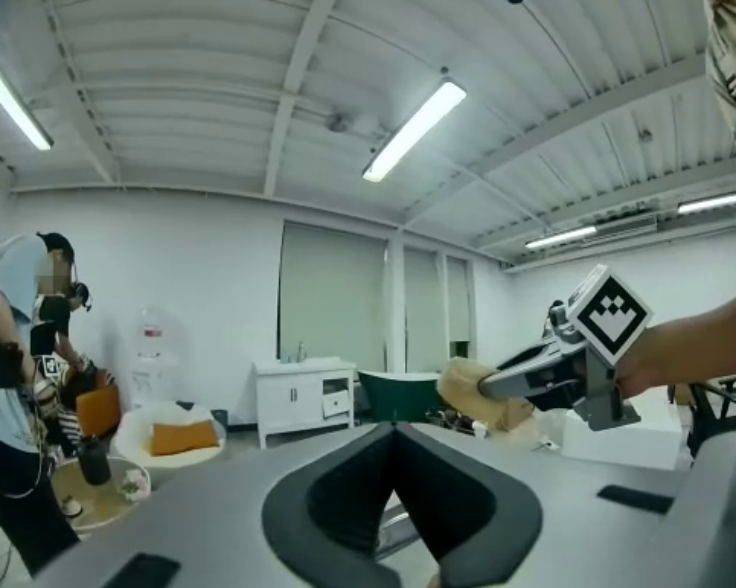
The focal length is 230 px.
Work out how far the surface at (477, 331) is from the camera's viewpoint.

That's 403.1 centimetres.

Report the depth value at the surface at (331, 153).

I'd estimate 214.4 centimetres.

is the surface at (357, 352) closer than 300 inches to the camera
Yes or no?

Yes.

